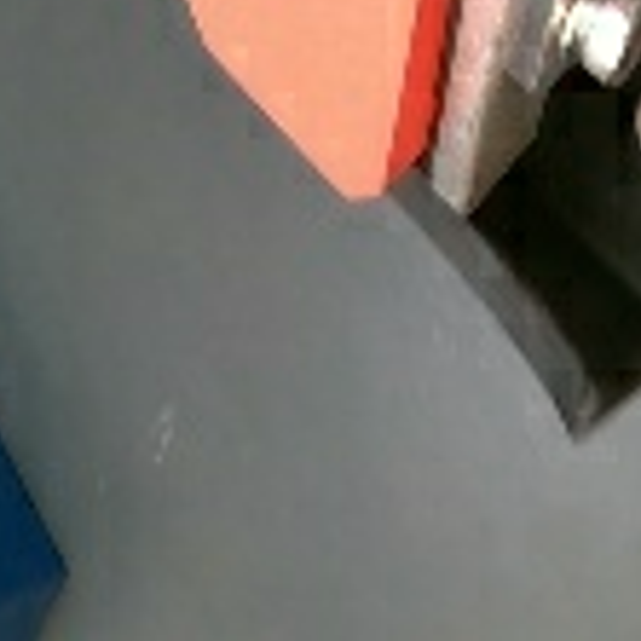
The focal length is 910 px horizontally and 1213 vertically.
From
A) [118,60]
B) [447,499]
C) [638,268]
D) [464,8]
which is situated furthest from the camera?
[118,60]

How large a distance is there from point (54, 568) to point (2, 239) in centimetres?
8.3

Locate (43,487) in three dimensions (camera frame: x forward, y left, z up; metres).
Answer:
(0.295, 0.090, -0.040)

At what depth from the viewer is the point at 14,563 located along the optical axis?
11.00 inches

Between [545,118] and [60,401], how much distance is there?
0.555 ft

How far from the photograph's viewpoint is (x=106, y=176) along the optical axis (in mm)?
274

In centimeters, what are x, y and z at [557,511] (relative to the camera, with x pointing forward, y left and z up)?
(20.9, -5.3, -3.1)

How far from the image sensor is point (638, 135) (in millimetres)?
183

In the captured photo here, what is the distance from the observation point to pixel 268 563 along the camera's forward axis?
9.87 inches

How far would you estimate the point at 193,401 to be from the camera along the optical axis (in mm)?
261

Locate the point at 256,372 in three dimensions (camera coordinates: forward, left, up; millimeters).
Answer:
(249, 18, -10)

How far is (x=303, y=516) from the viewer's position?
0.24 metres

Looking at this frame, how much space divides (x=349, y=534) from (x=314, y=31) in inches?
5.18

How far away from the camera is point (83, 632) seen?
288 mm

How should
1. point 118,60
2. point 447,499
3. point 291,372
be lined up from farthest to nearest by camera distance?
point 118,60 > point 291,372 > point 447,499

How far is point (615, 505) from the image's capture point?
20.3 cm

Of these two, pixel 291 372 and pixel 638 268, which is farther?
pixel 291 372

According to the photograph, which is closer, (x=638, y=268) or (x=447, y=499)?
(x=638, y=268)

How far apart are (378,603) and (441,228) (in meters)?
0.10

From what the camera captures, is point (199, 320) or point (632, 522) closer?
point (632, 522)

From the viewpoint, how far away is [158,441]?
0.27 m

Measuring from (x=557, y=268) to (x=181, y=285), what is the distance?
0.416 feet
